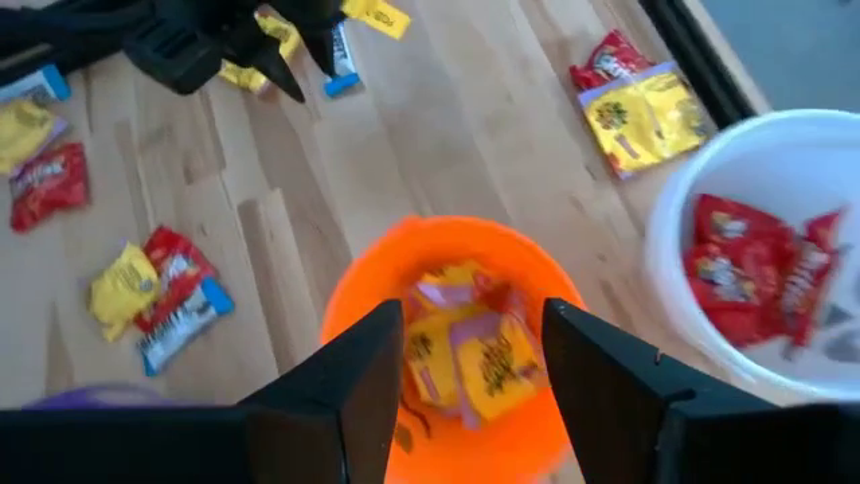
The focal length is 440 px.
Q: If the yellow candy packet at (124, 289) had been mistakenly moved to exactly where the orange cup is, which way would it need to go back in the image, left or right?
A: left
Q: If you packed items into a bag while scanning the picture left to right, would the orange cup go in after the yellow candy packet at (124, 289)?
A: yes
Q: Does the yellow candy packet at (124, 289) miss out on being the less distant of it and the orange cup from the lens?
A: yes
